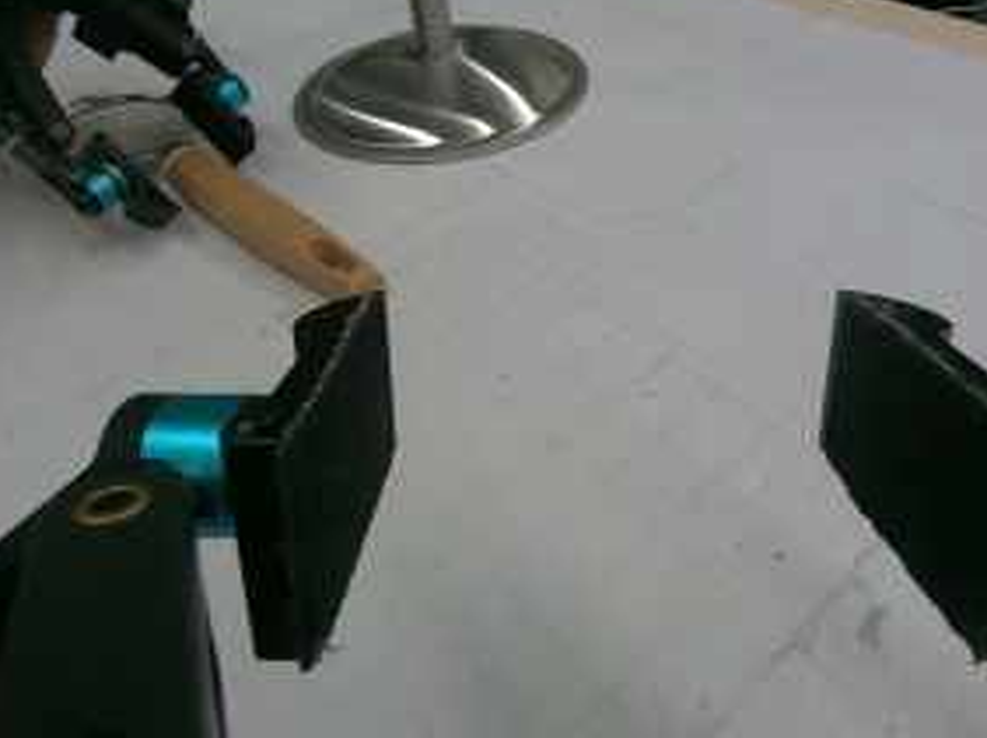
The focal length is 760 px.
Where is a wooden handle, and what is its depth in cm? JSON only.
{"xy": [260, 222], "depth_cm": 28.1}
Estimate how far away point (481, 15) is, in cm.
46.0
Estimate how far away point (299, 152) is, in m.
0.353
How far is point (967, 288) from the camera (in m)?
0.252
